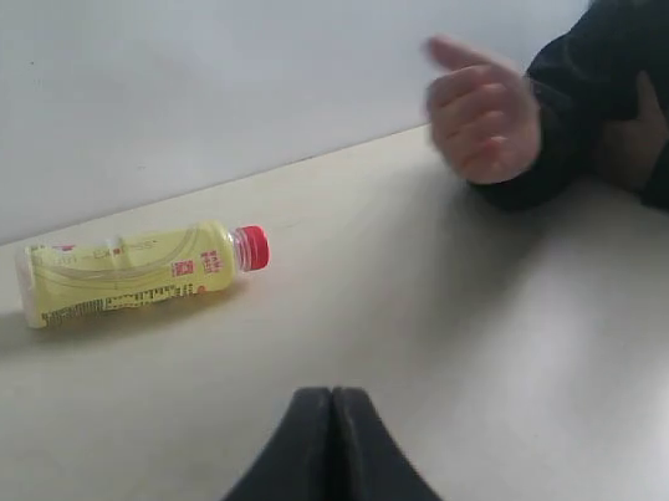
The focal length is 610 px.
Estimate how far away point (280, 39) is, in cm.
72.7
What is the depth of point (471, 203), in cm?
74.8
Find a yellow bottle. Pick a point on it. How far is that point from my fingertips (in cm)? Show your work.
Where the fingertips would meet: pixel (338, 433), depth ≈ 12.0 cm
Yellow bottle: pixel (128, 271), depth ≈ 48.1 cm
Forward = object depth − fingertip depth = 48.1 − 12.0 = 36.1 cm
Right of the fingertips ≈ -15.9 cm
Down from the fingertips ≈ -3.1 cm
Straight-line distance = √(forward² + right² + down²) = √(36.1² + (-15.9)² + (-3.1)²) = 39.6 cm
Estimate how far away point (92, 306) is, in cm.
48.1
